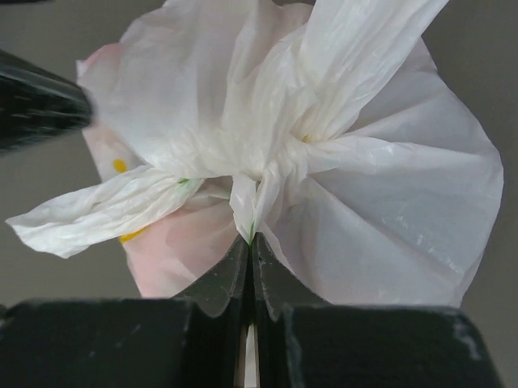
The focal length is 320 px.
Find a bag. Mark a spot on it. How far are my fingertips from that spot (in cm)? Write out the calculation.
Where the fingertips would meet: pixel (251, 241), depth: about 14.9 cm
Bag: pixel (301, 124), depth: about 15.8 cm
Ahead = object depth - fingertip depth = 15.8 - 14.9 = 0.9 cm
Right of the fingertips: about 2.5 cm
Down from the fingertips: about -5.7 cm
Distance = sqrt(ahead^2 + right^2 + down^2) = sqrt(0.9^2 + 2.5^2 + (-5.7)^2) = 6.3 cm
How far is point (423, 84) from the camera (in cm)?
20.4
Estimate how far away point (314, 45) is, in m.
0.141
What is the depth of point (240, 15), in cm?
16.4
